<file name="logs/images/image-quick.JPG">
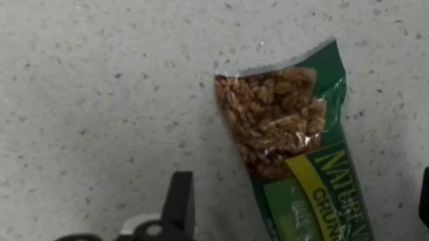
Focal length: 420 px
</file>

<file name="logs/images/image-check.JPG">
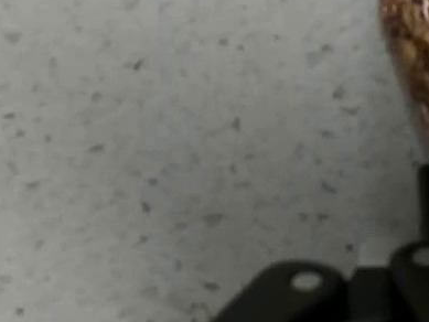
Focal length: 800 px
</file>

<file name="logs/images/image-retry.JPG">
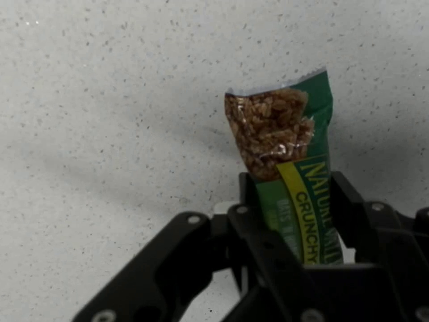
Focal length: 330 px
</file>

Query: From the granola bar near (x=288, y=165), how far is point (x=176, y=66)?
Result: Roughly 136 millimeters in a straight line.
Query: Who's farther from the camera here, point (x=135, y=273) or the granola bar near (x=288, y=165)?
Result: It would be the granola bar near (x=288, y=165).
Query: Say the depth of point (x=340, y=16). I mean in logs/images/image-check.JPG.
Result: Approximately 162 millimeters.
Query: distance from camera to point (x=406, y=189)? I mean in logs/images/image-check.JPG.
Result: About 170 millimeters from the camera.
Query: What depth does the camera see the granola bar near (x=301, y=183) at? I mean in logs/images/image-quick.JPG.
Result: The granola bar near (x=301, y=183) sits about 157 millimeters away.
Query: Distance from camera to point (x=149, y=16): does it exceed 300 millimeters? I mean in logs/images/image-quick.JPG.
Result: No
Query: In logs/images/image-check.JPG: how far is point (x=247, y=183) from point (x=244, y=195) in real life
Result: My estimate is 3 millimeters.
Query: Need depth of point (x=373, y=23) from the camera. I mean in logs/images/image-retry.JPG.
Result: It's roughly 221 millimeters from the lens.
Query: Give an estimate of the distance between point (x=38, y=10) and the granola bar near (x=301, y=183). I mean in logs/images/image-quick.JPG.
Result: Around 124 millimeters.
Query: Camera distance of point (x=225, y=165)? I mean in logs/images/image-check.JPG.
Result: Roughly 177 millimeters.
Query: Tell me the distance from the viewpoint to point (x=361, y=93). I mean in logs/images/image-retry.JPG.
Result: About 241 millimeters from the camera.
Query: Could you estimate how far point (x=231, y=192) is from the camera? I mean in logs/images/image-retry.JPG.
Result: It's roughly 285 millimeters from the lens.
